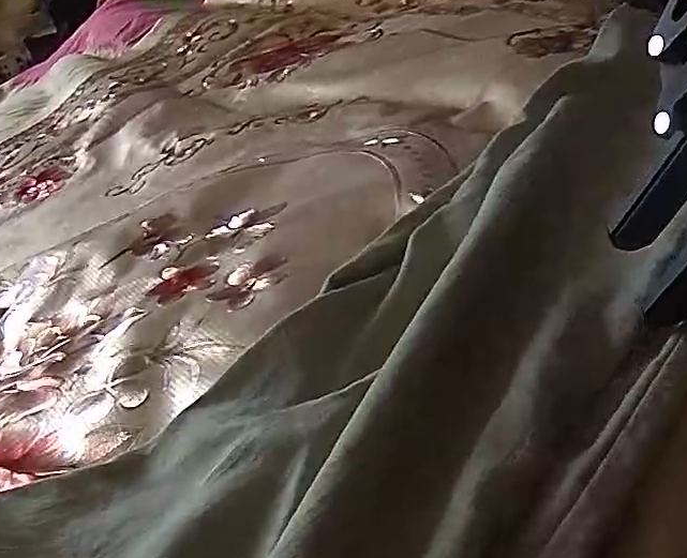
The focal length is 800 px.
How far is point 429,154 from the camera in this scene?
429mm

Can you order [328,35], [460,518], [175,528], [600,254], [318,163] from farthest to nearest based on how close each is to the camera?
[328,35], [318,163], [600,254], [175,528], [460,518]

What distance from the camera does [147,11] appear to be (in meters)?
0.977

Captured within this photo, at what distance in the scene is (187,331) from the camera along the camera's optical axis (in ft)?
1.187

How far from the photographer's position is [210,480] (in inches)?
9.58

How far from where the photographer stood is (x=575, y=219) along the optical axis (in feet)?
0.966

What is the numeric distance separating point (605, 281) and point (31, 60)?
199.5 cm

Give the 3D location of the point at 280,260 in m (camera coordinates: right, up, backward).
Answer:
(-0.030, 0.009, -0.388)

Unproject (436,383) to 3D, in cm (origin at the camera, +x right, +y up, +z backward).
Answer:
(2.7, -3.0, -22.9)

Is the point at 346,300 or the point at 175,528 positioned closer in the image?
the point at 175,528

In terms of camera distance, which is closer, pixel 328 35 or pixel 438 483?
pixel 438 483

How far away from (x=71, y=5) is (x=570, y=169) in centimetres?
149.8

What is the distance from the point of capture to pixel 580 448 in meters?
0.217

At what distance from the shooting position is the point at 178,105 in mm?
716

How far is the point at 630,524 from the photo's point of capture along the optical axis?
19.9cm

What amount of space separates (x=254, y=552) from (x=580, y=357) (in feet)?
0.381

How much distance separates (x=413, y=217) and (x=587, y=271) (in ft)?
0.354

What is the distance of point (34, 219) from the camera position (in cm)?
59.6

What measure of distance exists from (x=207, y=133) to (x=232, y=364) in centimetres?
37.4

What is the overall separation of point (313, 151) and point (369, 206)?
119mm

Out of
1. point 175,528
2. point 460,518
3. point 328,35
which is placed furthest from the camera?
point 328,35

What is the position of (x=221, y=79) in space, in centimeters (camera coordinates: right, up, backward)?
(-11.6, 19.5, -75.4)

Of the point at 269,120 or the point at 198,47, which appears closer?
the point at 269,120
